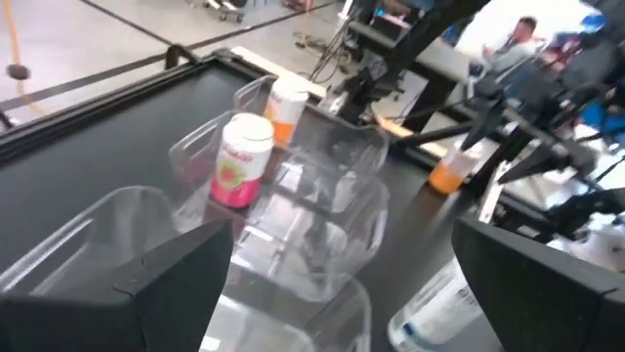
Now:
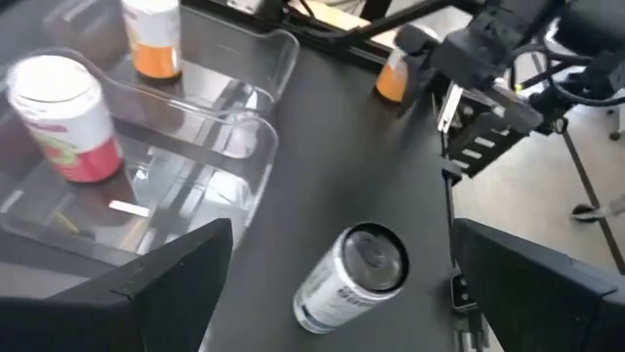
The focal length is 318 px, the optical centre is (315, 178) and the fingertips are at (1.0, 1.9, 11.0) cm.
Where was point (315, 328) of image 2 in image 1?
[416, 349]
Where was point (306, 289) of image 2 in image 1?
[410, 308]
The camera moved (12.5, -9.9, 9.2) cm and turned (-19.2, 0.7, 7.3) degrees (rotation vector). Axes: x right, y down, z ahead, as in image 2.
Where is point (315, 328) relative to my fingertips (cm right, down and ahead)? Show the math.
Match in image 1: (416, 349)
Lens distortion: small
Without the rotation = (416, 349) rotated by (19.2, -0.7, -7.3) degrees = (414, 217)
Shift in y = 217 - 328 = -111 px
Pixels from centre = 217 - 178 = 39 px
Depth = (focal length · move down - pixels from centre · move ahead) / shift = (318 · (-9.9) - 39 · 9.2) / (-111) = (-3148.2 - 358.8) / (-111) = -3507 / (-111) = 31.6 cm
Right of the camera = (x - centre x) · depth / focal length = (315 - 315) · 31.6 / 318 = 0.0 cm
Down from the camera = (y - centre y) · depth / focal length = (328 - 178) · 31.6 / 318 = 14.9 cm
From the fingertips = (right, down, depth) - fingertips = (0.0, 14.9, 31.6) - (1.0, 1.9, 11.0) = (-1.0, 13.0, 20.6) cm
Between the fingers? no
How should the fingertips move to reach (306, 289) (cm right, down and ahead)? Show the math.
Match in image 1: (410, 308)
Lens distortion: small
Without the rotation = (410, 308) rotated by (19.2, -0.7, -7.3) degrees = (408, 183)
Shift in y = 183 - 289 = -106 px
Pixels from centre = 183 - 178 = 5 px
Depth = (focal length · move down - pixels from centre · move ahead) / shift = (318 · (-9.9) - 5 · 9.2) / (-106) = (-3148.2 - 46) / (-106) = -3194.2 / (-106) = 30.1 cm
Right of the camera = (x - centre x) · depth / focal length = (306 - 315) · 30.1 / 318 = -0.9 cm
Down from the camera = (y - centre y) · depth / focal length = (289 - 178) · 30.1 / 318 = 10.5 cm
From the fingertips = (right, down, depth) - fingertips = (-0.9, 10.5, 30.1) - (1.0, 1.9, 11.0) = (-1.9, 8.6, 19.1) cm
Between the fingers? no
